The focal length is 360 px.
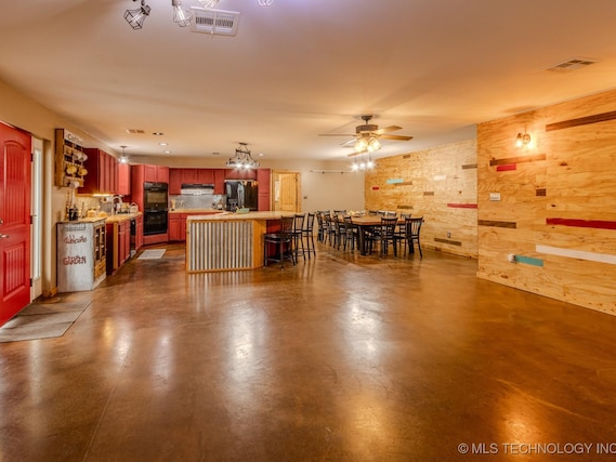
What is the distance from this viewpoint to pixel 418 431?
2011 mm

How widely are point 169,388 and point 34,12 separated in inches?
102

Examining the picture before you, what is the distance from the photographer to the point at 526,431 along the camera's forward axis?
79.4 inches

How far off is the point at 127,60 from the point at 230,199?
753 cm

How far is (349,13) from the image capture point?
2.32 m

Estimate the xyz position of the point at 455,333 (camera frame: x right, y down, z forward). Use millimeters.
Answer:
(1407, 982, 3445)

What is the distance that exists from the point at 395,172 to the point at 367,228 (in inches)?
102

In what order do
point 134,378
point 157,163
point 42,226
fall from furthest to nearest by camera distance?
point 157,163 → point 42,226 → point 134,378

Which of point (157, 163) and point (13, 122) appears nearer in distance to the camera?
point (13, 122)

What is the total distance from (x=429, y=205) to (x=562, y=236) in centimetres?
449

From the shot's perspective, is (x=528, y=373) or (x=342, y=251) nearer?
(x=528, y=373)

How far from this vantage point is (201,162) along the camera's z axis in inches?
418

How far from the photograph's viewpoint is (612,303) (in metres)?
4.04

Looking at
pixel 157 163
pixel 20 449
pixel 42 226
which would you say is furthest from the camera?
pixel 157 163

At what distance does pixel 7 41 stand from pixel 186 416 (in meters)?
3.03

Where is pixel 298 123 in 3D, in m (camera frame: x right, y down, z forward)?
(-0.15, -1.70, 5.70)

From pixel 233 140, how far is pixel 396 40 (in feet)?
16.6

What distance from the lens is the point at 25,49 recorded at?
2872mm

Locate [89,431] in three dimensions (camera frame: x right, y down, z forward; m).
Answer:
(-1.21, 1.11, 2.00)

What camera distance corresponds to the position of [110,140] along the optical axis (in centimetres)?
731

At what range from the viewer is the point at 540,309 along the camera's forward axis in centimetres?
420

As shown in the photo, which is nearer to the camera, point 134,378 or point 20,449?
point 20,449

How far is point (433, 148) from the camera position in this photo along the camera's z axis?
28.6 ft
